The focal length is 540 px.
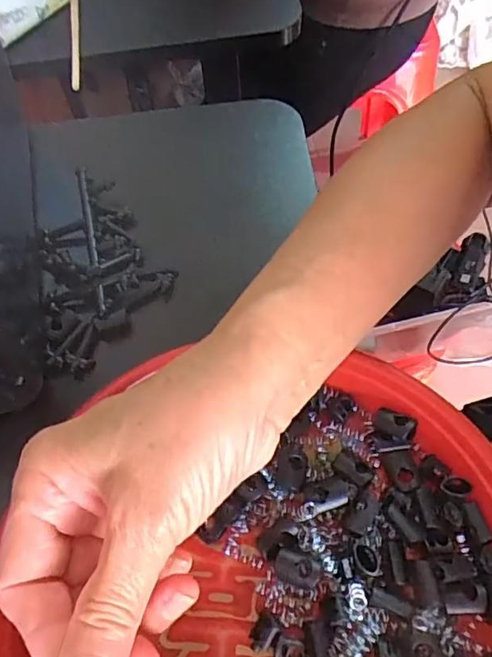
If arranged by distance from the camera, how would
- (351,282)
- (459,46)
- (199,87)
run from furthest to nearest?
(459,46)
(199,87)
(351,282)

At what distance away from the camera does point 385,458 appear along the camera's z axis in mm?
268

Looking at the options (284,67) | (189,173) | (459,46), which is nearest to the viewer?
(189,173)

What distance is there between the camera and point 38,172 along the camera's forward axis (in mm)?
387

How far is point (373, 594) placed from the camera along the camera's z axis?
0.235 meters

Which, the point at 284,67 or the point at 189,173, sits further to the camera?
the point at 284,67

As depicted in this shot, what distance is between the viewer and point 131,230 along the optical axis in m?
0.358

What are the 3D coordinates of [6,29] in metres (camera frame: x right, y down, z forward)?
(-0.207, -0.258, 0.467)

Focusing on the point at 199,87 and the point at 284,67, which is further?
the point at 284,67

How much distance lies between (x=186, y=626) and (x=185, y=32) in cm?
86.3

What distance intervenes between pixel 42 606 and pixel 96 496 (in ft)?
0.122

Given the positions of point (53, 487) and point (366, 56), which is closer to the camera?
point (53, 487)

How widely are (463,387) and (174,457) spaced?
105.8 centimetres

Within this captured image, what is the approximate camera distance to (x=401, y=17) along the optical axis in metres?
0.767

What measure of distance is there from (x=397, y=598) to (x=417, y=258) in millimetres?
154

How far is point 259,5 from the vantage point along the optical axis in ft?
2.675

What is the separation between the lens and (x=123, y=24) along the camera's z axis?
84.4 centimetres

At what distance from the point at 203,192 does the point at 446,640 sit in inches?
12.80

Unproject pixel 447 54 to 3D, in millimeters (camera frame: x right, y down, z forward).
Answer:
(603, -820, 1626)

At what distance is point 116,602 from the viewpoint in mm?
161

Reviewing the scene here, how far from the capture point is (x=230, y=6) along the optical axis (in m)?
0.802

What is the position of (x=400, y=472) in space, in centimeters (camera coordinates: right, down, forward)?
(7.6, 7.0, 26.3)

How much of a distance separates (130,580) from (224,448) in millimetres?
49
